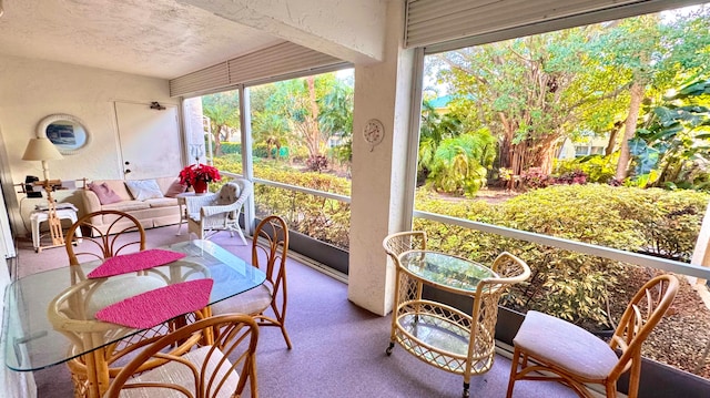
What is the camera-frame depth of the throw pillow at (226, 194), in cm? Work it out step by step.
Edge pixels: (217, 195), (240, 195)
True span parallel to the image plane ≈ 30.1 cm
Span in pixels = 240 - 217 = 23 px
Focal length ≈ 300 px
Depth = focal length * true span / span in pixels = 300 * 30.1 / 23 = 392.6 cm
